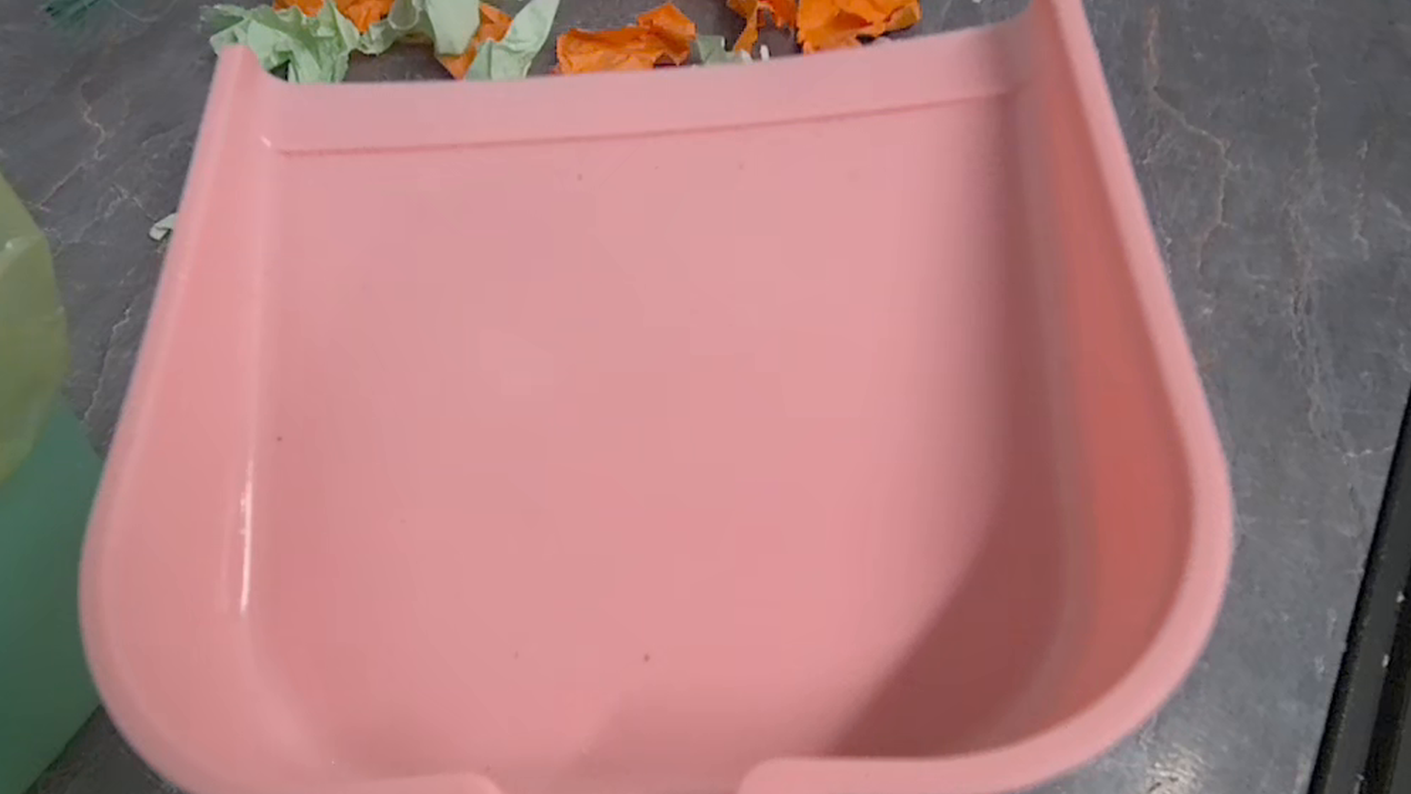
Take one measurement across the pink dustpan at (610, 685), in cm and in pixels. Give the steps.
Real size ≈ 11.4 cm
Opposite edges: (125, 733), (1208, 628)
Size in pixels = √((1208 − 125)² + (733 − 628)²) = 1088 px
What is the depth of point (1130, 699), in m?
0.090
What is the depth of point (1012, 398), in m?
0.139
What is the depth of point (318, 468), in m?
0.147
